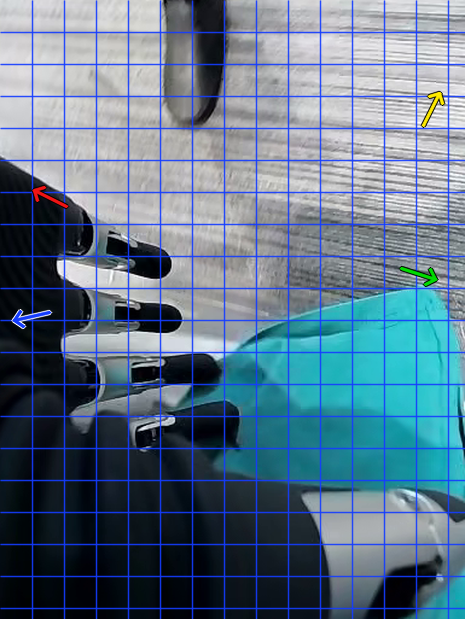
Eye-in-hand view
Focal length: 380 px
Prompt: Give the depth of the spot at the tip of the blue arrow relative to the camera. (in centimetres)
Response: 7.6 cm

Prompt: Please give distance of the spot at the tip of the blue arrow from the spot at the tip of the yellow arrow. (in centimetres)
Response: 40.9 cm

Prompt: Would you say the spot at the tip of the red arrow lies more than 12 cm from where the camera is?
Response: no

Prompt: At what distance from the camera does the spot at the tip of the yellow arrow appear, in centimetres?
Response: 35.3 cm

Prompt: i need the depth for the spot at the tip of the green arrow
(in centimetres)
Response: 34.6 cm

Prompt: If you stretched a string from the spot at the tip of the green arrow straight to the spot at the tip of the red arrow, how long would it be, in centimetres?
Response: 34.4 cm

